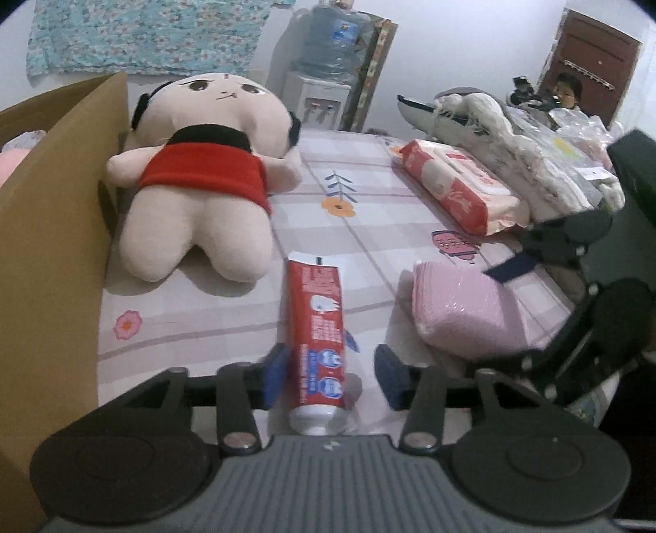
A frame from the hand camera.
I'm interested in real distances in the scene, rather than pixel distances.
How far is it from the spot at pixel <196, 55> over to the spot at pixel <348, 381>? Approx. 148.1 centimetres.
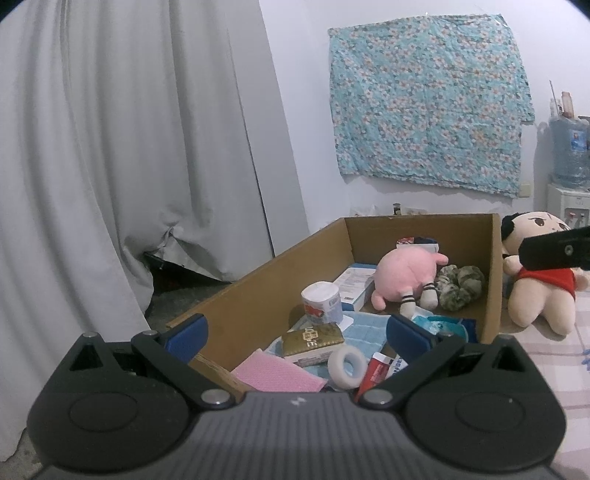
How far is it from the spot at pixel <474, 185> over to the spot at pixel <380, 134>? Approx. 60.8 centimetres.
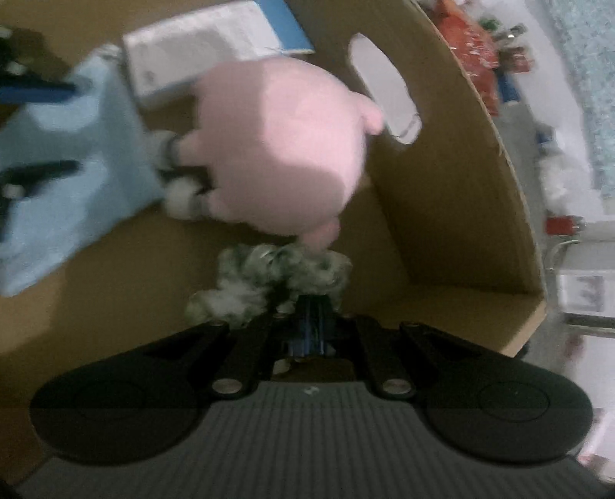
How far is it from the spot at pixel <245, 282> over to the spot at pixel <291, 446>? Approx. 9.4 centimetres.
